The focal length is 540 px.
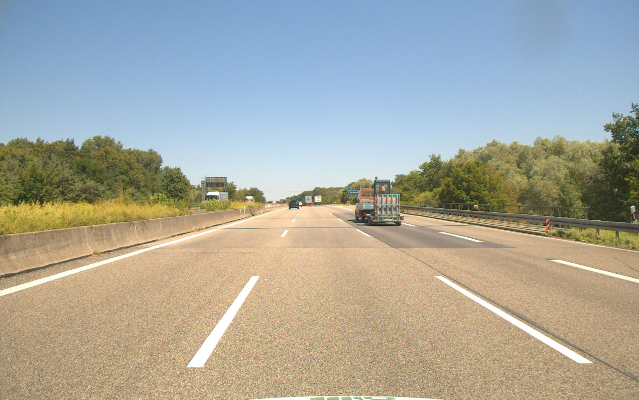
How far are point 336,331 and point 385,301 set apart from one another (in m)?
2.05

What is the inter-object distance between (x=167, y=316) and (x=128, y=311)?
27.3 inches

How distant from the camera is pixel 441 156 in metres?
76.4

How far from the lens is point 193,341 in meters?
5.90

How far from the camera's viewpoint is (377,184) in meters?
32.8

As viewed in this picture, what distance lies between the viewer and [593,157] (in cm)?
3040

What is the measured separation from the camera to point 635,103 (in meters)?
28.4

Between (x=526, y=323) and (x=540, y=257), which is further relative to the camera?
(x=540, y=257)

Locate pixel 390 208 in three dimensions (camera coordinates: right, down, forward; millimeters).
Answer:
(3881, 665, 31845)

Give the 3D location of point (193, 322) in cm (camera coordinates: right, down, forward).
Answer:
(-169, 154, 693)

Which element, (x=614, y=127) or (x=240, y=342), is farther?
(x=614, y=127)

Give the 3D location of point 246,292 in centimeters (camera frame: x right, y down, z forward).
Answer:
(-133, 154, 906)

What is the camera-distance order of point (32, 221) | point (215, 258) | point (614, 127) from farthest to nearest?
point (614, 127) > point (215, 258) > point (32, 221)

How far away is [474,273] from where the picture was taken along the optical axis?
37.9 feet

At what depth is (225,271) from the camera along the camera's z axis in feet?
38.6

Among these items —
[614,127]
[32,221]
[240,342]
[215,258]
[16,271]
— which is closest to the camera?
[240,342]

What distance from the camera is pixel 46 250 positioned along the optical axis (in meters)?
12.4

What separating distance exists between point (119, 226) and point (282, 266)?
24.1 feet

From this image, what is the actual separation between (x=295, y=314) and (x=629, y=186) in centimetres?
2798

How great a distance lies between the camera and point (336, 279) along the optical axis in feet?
34.7

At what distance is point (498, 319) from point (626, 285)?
14.0 feet

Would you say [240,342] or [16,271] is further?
[16,271]

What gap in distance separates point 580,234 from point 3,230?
20039 millimetres
